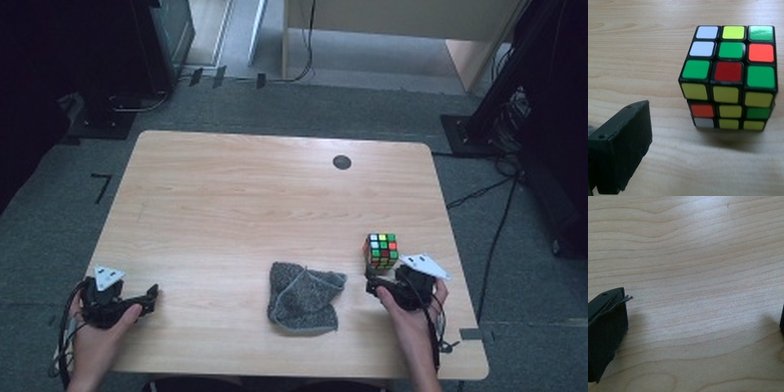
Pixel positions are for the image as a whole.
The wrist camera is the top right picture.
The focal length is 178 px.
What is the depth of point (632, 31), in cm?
23.7
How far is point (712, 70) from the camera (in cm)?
10.9
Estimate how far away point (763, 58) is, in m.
0.110
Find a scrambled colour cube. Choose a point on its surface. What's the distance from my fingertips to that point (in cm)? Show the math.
Where the fingertips would meet: at (723, 108), depth ≈ 11.2 cm
Scrambled colour cube: at (727, 77), depth ≈ 10.5 cm
Ahead = object depth - fingertip depth = 10.5 - 11.2 = -0.7 cm
Right of the fingertips ≈ 0.2 cm
Down from the fingertips ≈ -1.9 cm
Straight-line distance = √(ahead² + right² + down²) = √((-0.7)² + 0.2² + (-1.9)²) = 2.0 cm
